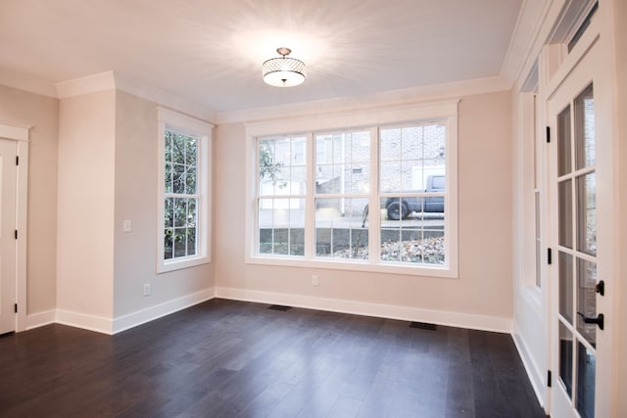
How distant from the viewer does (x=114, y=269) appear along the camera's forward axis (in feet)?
11.8

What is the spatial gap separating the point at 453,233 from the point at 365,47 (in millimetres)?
2199

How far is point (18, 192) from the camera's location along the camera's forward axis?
3582 mm

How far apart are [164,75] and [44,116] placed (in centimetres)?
149

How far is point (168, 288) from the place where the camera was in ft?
13.9

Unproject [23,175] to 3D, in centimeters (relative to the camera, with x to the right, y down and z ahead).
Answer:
(-307, -35, 362)

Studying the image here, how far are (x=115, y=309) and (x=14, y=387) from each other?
115 cm

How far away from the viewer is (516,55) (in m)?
2.95

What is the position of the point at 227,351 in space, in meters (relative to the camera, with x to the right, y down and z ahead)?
(-0.78, 1.30, 3.12)

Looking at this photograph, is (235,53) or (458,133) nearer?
(235,53)

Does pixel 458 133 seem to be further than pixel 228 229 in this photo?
No

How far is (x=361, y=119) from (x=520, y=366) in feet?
9.93

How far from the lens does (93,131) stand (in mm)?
3734

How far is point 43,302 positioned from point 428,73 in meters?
4.87

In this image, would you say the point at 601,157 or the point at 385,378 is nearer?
the point at 601,157

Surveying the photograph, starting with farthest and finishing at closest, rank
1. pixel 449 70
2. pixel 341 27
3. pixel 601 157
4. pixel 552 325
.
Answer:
pixel 449 70, pixel 341 27, pixel 552 325, pixel 601 157

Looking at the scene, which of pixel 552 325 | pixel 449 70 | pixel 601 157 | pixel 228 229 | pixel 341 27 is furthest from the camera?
pixel 228 229

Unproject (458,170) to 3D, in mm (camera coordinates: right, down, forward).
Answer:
(1629, -428, 3834)

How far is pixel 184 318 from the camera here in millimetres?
4062

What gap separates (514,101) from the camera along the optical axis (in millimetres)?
3477

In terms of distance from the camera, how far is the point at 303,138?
4727mm

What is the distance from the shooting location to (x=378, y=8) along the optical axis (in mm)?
2379

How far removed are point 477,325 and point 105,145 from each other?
14.6 ft
